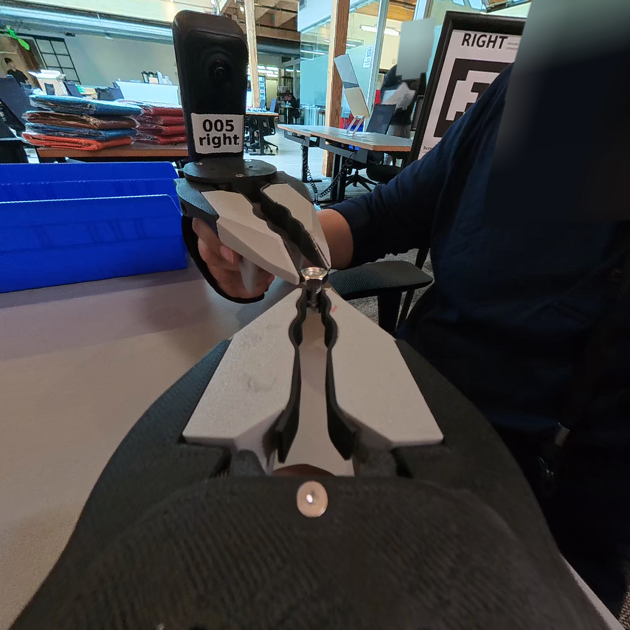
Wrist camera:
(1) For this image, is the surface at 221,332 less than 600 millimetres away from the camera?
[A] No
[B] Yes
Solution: B
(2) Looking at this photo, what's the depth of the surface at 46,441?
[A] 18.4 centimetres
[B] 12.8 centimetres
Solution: A
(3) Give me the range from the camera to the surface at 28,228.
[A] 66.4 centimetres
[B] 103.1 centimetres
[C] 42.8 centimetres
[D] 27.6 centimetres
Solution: D
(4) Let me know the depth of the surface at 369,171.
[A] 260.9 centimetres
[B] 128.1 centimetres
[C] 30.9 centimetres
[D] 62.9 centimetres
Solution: A
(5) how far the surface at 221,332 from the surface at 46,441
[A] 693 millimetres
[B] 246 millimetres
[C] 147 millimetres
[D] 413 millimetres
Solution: C
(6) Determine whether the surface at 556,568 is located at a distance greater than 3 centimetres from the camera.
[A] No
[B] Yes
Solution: B
